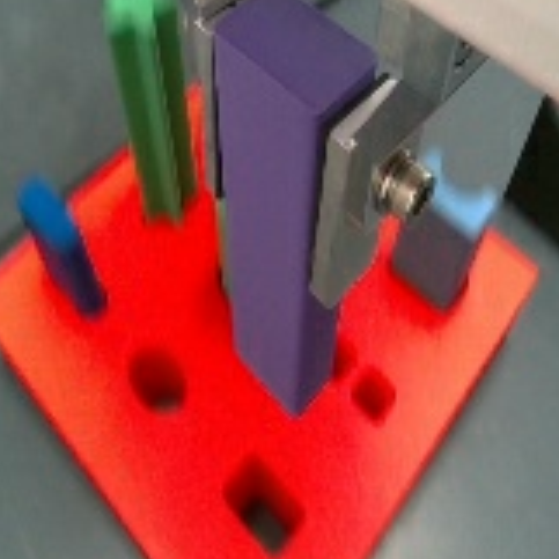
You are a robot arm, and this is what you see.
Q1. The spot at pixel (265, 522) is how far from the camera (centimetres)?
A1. approx. 29.6 centimetres

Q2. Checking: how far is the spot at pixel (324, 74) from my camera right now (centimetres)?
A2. approx. 12.0 centimetres

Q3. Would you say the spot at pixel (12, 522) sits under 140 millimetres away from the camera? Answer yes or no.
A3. no

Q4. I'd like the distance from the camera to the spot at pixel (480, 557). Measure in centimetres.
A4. approx. 29.2 centimetres

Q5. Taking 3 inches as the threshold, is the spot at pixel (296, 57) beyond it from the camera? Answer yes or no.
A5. yes

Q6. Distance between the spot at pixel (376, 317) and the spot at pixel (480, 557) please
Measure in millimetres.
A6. approx. 112 millimetres

